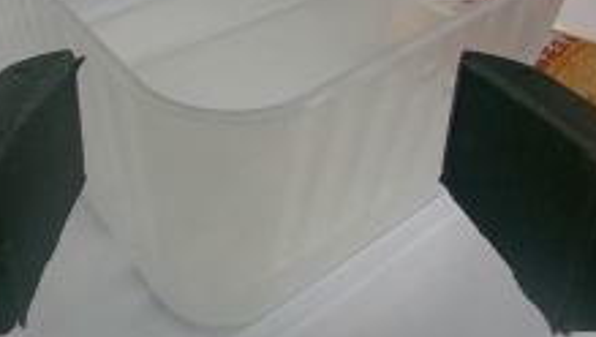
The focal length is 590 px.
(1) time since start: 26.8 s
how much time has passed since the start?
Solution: 26.8 s
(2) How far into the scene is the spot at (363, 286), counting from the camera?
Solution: 192 mm.
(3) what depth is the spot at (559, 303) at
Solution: 86 mm.
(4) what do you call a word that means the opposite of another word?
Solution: it's called an antonym.
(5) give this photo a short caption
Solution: frosted plastic container between dark gripper fingers
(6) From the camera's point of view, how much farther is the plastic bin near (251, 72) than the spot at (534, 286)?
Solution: 105 mm.
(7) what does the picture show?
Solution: a translucent, rounded-corner plastic container sits on a white surface, with a dark gripper finger on either side of the view.
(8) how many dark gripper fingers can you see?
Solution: two
